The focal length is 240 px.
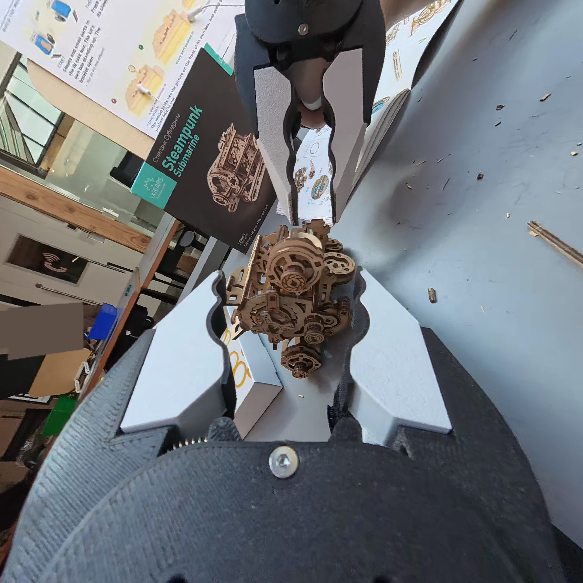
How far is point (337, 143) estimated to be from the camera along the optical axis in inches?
6.46

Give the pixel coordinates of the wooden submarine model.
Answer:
(293, 296)

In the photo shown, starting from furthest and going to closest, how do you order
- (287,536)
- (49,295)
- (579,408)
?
(49,295) > (579,408) > (287,536)

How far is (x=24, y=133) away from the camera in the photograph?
304.9 cm

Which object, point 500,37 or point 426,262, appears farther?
point 500,37

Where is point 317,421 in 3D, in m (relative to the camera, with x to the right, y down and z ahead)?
(0.020, 0.098, 0.186)

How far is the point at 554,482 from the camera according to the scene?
0.314 feet

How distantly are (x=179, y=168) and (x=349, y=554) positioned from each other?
0.37m

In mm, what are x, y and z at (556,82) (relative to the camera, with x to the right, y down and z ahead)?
(161, -127, 149)

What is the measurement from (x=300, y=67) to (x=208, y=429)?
23.0cm

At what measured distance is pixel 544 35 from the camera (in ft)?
0.54

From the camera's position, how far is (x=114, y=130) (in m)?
0.37

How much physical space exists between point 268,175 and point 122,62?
0.862ft

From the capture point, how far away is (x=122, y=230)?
2294 mm

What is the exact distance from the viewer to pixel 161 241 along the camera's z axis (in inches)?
63.23

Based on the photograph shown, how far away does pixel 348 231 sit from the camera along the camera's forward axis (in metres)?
0.24

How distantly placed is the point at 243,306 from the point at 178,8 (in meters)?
0.49

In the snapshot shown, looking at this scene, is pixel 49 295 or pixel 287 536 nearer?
pixel 287 536
